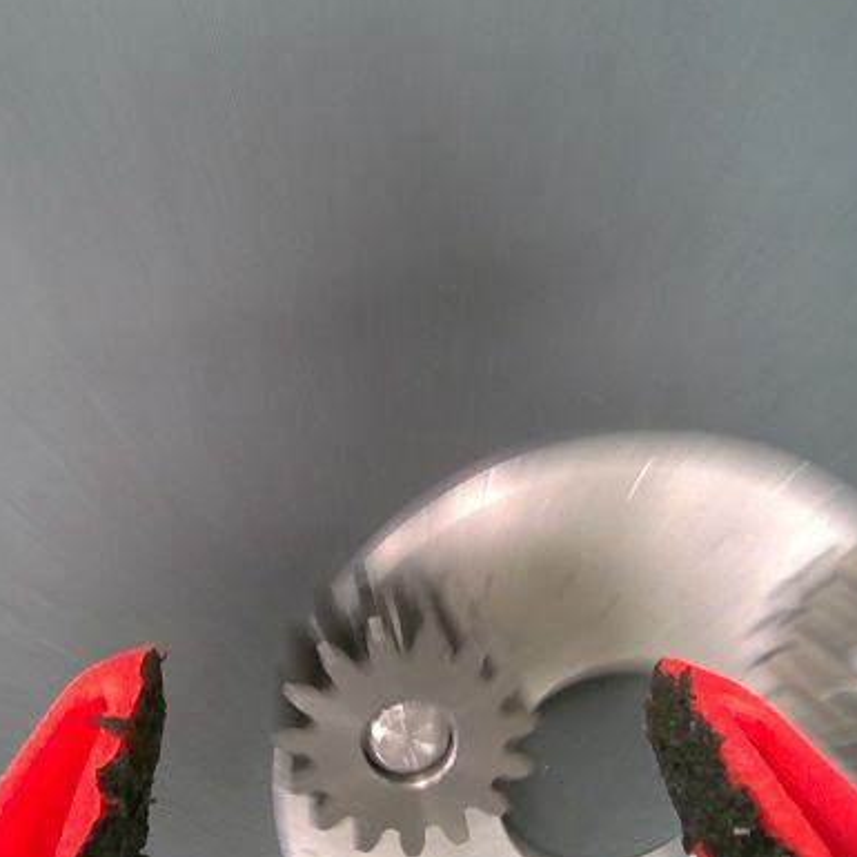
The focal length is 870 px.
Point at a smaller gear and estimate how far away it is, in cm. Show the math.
Location: (415, 724)
Opposite edges: (313, 821), (483, 651)
Span in pixels = sqrt((483 - 313)^2 + (821 - 651)^2) = 240 px
Real span ≈ 4.4 cm
Distance from the camera = focal length * real span / span in pixels = 870 * 4.4 / 240 = 16.0 cm
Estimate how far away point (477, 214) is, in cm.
16.2
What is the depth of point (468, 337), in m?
0.17
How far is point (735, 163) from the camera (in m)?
0.16
